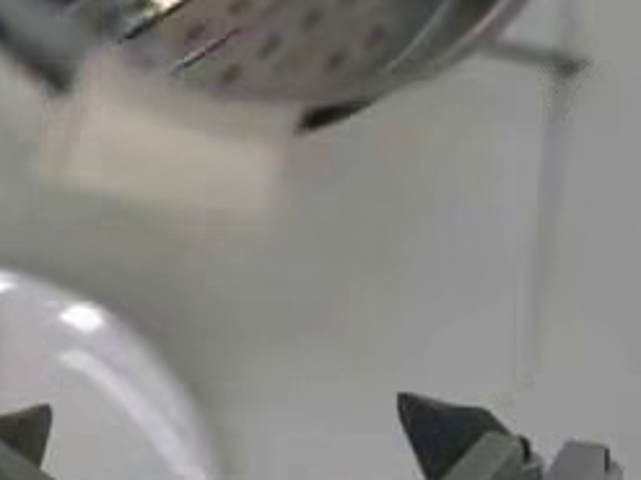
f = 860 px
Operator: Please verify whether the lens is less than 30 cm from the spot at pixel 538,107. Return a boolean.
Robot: False
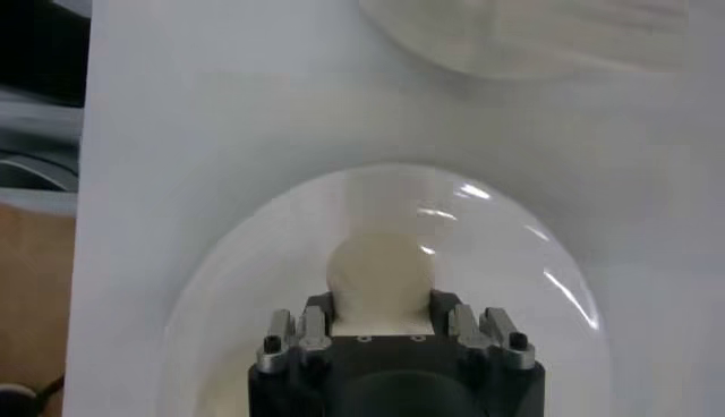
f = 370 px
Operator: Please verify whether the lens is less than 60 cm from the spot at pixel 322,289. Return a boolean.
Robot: True
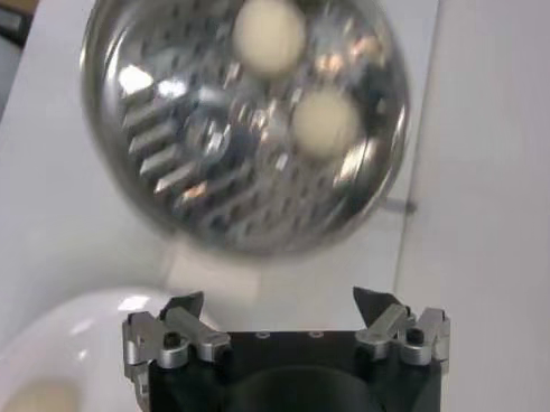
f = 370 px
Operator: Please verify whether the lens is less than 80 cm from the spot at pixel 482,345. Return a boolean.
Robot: True
